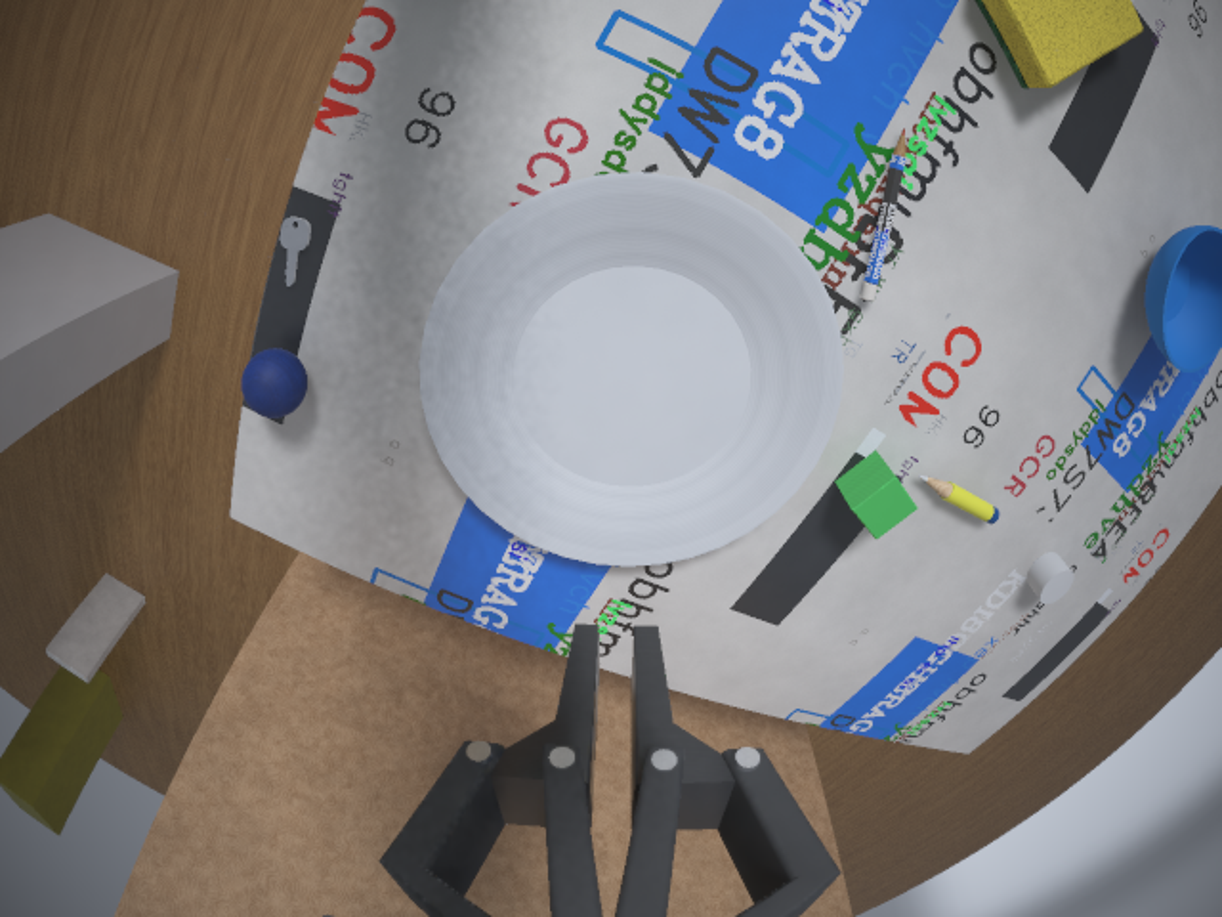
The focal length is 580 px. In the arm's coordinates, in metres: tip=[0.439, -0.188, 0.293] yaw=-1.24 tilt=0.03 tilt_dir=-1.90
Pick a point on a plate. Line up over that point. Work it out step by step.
Plate: pixel (631, 369)
Going straight down, the gripper lands at: (612, 349)
Gap right in the picture ≈ 0.011 m
Gap up in the picture ≈ -0.012 m
Picture right, in the arm's axes = (cos(yaw), sin(yaw)) = (cos(-1.24), sin(-1.24)) = (0.325, -0.946)
Picture up, in the arm's axes = (-sin(yaw), cos(yaw)) = (0.946, 0.325)
Move = gap right × picture right + gap up × picture up = 0.011 × (0.325, -0.946) + (-0.012) × (0.946, 0.325) = (-0.008, -0.014) m
New position = tip + move = (0.439, -0.188) + (-0.008, -0.014) = (0.431, -0.202) m
Length of the move = √((-0.008)² + (-0.014)²) = 0.016 m
Already lined up (within 0.02 m)? 0.016 < 0.02, so yes
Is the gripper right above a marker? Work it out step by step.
Marker: pixel (963, 499)
Going straight down, the gripper lands at: (612, 349)
Gap right in the picture ≈ 0.253 m
Gap up in the picture ≈ -0.098 m
Picture right, in the arm's axes = (cos(yaw), sin(yaw)) = (cos(-1.24), sin(-1.24)) = (0.325, -0.946)
Picture up, in the arm's axes = (-sin(yaw), cos(yaw)) = (0.946, 0.325)
Move = gap right × picture right + gap up × picture up = 0.253 × (0.325, -0.946) + (-0.098) × (0.946, 0.325) = (-0.010, -0.271) m
New position = tip + move = (0.439, -0.188) + (-0.010, -0.271) = (0.429, -0.459) m
Length of the move = √((-0.010)² + (-0.271)²) = 0.271 m
Lined up (within 0.02 m)? 0.271 ≥ 0.02, so no
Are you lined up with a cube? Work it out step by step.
Cube: pixel (875, 495)
Going straight down, the gripper lands at: (612, 349)
Gap right in the picture ≈ 0.164 m
Gap up in the picture ≈ -0.079 m
Picture right, in the arm's axes = (cos(yaw), sin(yaw)) = (cos(-1.24), sin(-1.24)) = (0.325, -0.946)
Picture up, in the arm's axes = (-sin(yaw), cos(yaw)) = (0.946, 0.325)
Move = gap right × picture right + gap up × picture up = 0.164 × (0.325, -0.946) + (-0.079) × (0.946, 0.325) = (-0.021, -0.181) m
New position = tip + move = (0.439, -0.188) + (-0.021, -0.181) = (0.418, -0.369) m
Length of the move = √((-0.021)² + (-0.181)²) = 0.182 m
Lined up (within 0.02 m)? 0.182 ≥ 0.02, so no
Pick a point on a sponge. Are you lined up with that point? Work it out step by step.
Sponge: pixel (1058, 35)
Going straight down, the gripper lands at: (612, 349)
Gap right in the picture ≈ 0.251 m
Gap up in the picture ≈ 0.218 m
Picture right, in the arm's axes = (cos(yaw), sin(yaw)) = (cos(-1.24), sin(-1.24)) = (0.325, -0.946)
Picture up, in the arm's axes = (-sin(yaw), cos(yaw)) = (0.946, 0.325)
Move = gap right × picture right + gap up × picture up = 0.251 × (0.325, -0.946) + 0.218 × (0.946, 0.325) = (0.288, -0.167) m
New position = tip + move = (0.439, -0.188) + (0.288, -0.167) = (0.727, -0.355) m
Length of the move = √(0.288² + (-0.167)²) = 0.333 m
Lined up (within 0.02 m)? 0.333 ≥ 0.02, so no
